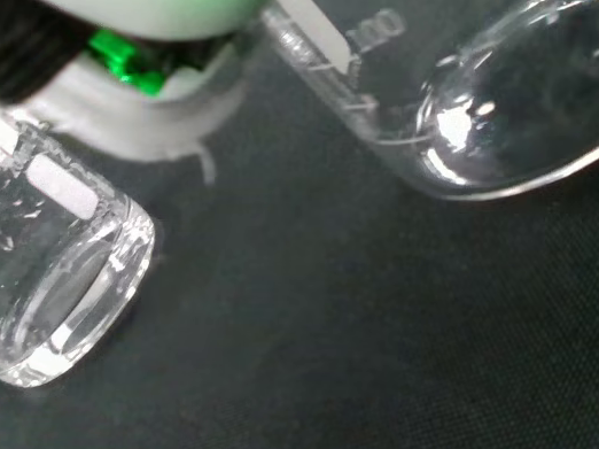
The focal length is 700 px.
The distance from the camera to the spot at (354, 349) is 123 millimetres.
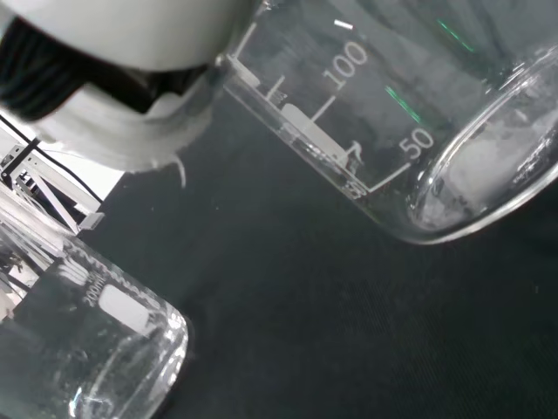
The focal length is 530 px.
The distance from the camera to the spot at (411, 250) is 159 millimetres.
